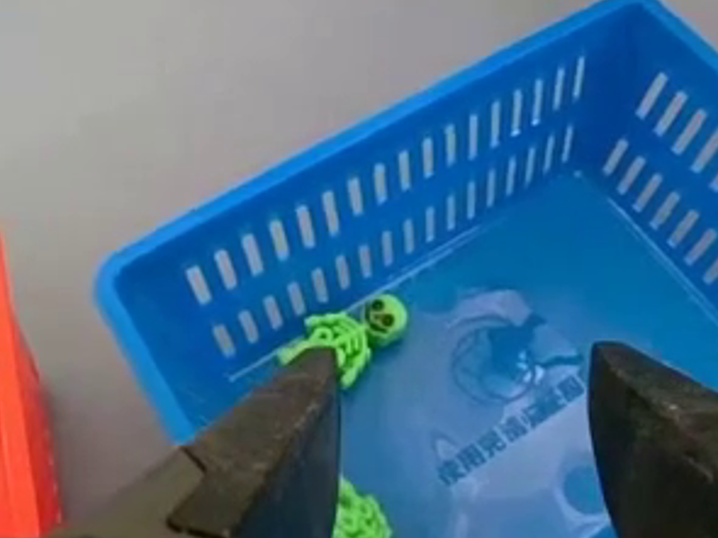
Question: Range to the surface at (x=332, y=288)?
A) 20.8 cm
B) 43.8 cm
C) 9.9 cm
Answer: A

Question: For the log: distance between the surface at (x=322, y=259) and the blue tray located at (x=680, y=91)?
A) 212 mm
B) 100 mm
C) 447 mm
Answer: B

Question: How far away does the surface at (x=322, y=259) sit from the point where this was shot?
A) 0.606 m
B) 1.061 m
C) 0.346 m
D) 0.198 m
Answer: D

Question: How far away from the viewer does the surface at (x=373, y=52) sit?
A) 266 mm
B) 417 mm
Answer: A

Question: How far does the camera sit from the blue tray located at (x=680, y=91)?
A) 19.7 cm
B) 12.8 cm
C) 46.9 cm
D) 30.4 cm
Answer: A

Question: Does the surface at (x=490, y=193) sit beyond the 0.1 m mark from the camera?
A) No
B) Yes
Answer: B

